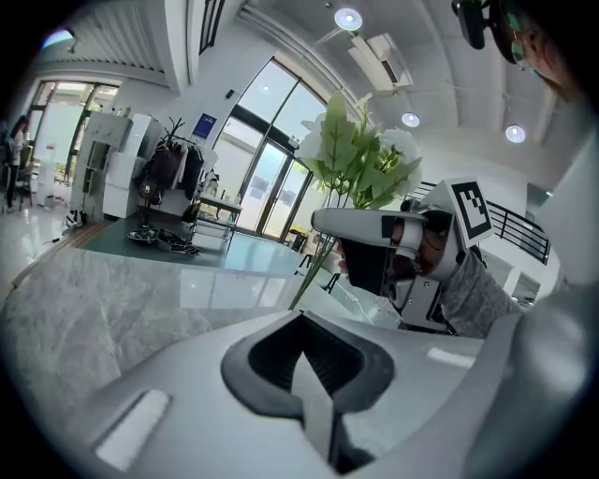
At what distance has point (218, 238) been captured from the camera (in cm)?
229.4

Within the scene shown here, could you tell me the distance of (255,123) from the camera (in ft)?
8.198

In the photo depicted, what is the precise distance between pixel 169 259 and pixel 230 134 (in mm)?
2696

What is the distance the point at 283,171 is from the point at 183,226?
8.433ft

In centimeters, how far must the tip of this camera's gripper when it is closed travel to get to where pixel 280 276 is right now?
64.1

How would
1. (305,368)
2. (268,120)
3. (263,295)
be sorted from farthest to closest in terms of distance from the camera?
(268,120), (263,295), (305,368)

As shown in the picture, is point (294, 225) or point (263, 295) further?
point (294, 225)

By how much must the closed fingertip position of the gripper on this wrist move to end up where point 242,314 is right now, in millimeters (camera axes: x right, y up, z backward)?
(-180, -166, -265)

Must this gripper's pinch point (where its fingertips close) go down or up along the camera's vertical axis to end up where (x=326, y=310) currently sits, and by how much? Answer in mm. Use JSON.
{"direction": "down", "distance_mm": 255}

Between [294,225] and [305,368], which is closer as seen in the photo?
[305,368]

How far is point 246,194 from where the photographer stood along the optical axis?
311.4 cm

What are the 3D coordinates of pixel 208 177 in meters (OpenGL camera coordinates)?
(-1.641, 1.137, -2.122)

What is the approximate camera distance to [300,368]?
0.925 feet

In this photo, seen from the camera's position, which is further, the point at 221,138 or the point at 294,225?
the point at 294,225

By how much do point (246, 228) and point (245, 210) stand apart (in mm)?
480

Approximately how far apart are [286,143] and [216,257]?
3.044 metres

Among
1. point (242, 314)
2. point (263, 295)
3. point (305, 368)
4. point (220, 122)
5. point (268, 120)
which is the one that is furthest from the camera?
point (268, 120)

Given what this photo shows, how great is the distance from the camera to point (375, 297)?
3071 mm

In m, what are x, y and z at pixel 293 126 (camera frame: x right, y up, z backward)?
(-0.183, 2.884, -2.978)

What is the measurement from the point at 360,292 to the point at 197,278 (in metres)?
3.420

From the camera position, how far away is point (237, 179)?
2.836 metres

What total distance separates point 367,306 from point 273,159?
152.61 inches

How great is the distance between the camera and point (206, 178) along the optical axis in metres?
2.102

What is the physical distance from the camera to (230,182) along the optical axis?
9.129 ft

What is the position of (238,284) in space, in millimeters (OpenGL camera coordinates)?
(-238, -167, -500)

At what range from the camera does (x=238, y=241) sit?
282.1 cm
